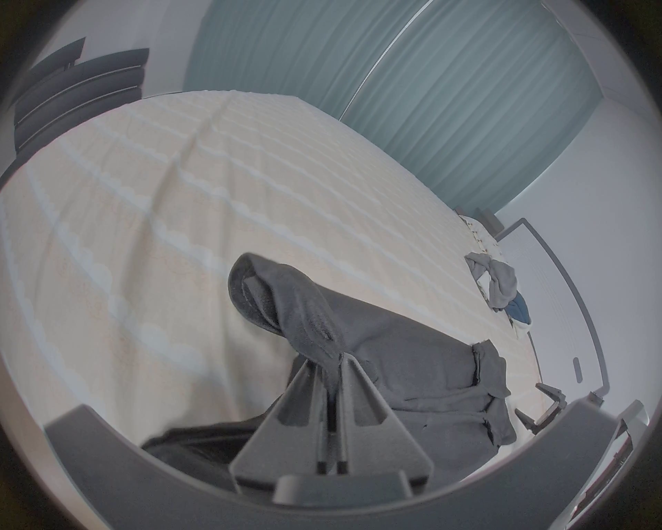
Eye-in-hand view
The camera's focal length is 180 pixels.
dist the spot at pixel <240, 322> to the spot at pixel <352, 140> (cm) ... 85.3
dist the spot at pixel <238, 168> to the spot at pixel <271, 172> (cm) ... 5.1
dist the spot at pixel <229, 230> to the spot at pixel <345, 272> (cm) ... 13.5
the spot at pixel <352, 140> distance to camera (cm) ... 70.0
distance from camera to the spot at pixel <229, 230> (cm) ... 16.1
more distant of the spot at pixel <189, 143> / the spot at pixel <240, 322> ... spot at pixel <189, 143>
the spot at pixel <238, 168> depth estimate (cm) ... 21.3
